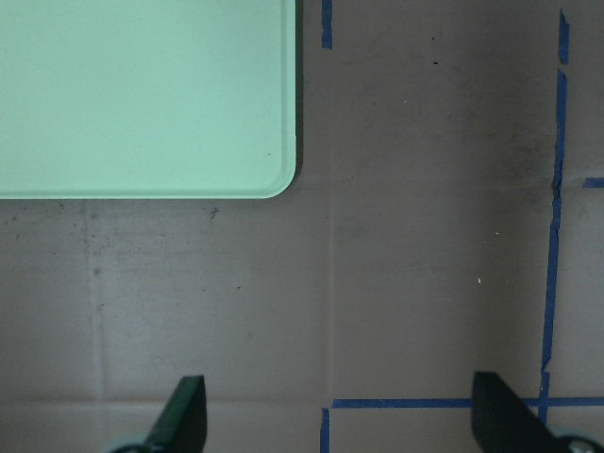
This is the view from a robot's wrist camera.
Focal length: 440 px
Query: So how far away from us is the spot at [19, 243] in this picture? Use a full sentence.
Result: The camera sees the spot at [19, 243] at a depth of 44.7 cm.
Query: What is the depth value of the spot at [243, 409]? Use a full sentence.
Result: The spot at [243, 409] has a depth from the camera of 46.7 cm.
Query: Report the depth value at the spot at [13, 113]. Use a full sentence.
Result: The spot at [13, 113] appears at a camera distance of 43.0 cm.
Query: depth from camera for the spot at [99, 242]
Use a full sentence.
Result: The spot at [99, 242] sits 44.7 cm from the camera.
